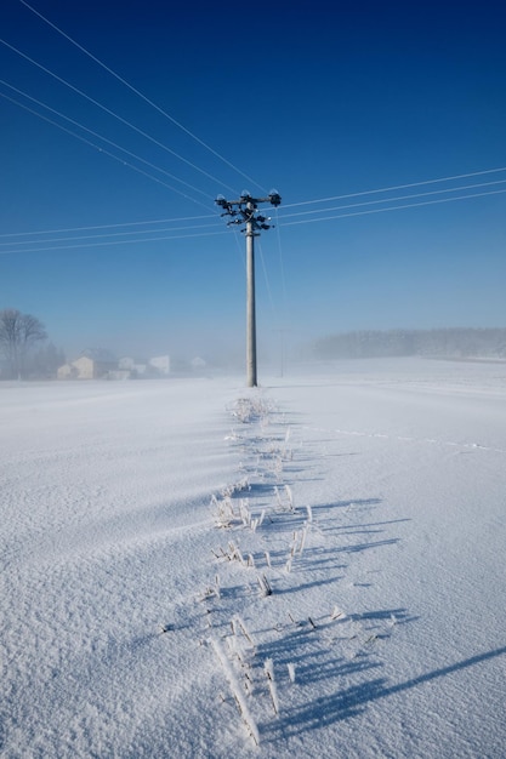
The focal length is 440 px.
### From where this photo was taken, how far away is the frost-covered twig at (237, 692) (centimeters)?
Maybe 115.1 centimeters.

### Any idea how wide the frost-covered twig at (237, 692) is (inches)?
Just about 1.0 inches.

